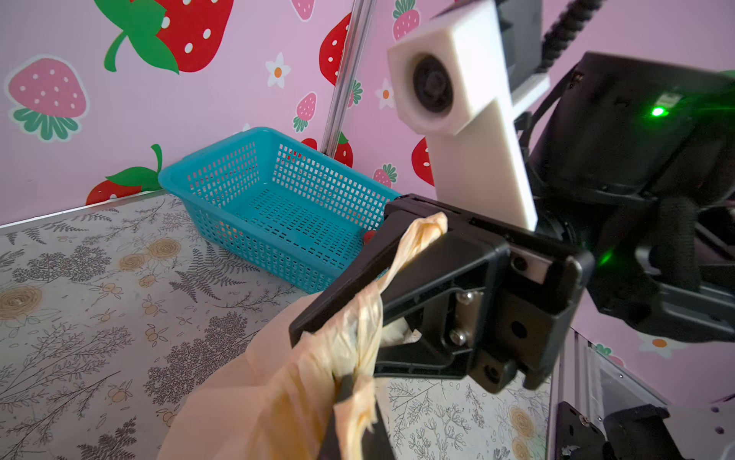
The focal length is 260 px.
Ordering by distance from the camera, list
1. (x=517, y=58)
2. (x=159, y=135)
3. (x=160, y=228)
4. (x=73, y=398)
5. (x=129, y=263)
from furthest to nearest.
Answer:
(x=159, y=135)
(x=160, y=228)
(x=129, y=263)
(x=73, y=398)
(x=517, y=58)

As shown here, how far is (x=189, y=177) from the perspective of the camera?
0.384m

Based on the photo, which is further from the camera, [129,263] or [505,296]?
[129,263]

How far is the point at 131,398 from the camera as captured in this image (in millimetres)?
268

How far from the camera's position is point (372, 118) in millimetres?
689

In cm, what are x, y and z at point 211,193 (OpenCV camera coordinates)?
(-24.5, -7.6, 43.2)

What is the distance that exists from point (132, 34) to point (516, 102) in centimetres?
49.4

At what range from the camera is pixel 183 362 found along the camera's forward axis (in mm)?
303

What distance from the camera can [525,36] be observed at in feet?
0.281

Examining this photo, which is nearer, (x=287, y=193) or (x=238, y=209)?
(x=238, y=209)

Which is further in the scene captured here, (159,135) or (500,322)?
(159,135)

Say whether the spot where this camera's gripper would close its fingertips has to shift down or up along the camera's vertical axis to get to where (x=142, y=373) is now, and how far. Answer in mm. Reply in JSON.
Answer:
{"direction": "down", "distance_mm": 84}

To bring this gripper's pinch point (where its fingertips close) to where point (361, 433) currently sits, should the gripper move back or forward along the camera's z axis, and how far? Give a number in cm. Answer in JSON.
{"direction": "back", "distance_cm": 2.7}

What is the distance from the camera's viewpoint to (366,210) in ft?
1.786

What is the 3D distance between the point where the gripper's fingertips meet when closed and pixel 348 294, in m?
0.034

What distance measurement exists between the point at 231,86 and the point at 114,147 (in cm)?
21.5

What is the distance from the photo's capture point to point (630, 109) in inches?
4.37

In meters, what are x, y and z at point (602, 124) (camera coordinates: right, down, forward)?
(0.113, -0.051, 0.118)

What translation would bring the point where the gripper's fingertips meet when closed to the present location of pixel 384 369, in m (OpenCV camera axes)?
(0.013, 0.000, 0.016)

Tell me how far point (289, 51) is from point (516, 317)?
62.1cm

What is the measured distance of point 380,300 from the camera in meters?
0.094

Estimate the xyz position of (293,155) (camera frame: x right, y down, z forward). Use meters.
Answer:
(-0.132, -0.167, 0.532)

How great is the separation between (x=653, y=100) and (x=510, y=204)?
69 millimetres

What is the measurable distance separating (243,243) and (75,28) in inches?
12.04

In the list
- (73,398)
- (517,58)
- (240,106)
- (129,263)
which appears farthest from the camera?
(240,106)

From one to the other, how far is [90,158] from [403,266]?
20.59 inches

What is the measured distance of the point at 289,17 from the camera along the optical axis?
498mm
